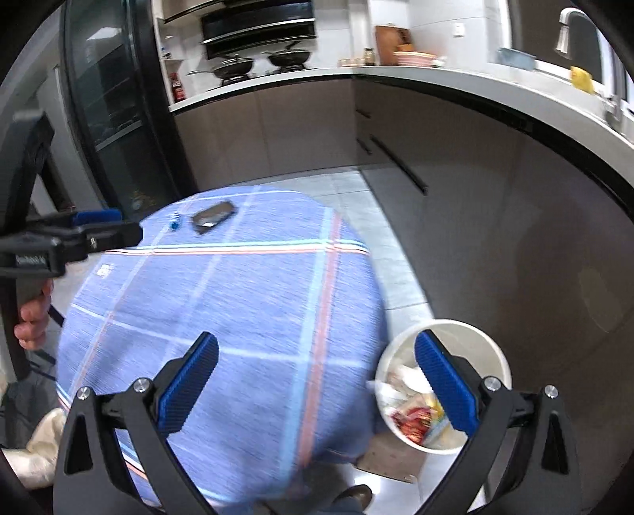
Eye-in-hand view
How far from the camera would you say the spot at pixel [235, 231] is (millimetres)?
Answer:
369 millimetres
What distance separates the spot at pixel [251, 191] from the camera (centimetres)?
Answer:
45.9 centimetres
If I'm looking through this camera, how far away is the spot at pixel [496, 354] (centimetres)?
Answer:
26.4 centimetres
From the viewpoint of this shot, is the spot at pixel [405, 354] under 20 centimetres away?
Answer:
no
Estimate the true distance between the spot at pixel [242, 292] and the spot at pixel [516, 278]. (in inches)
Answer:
19.6 inches
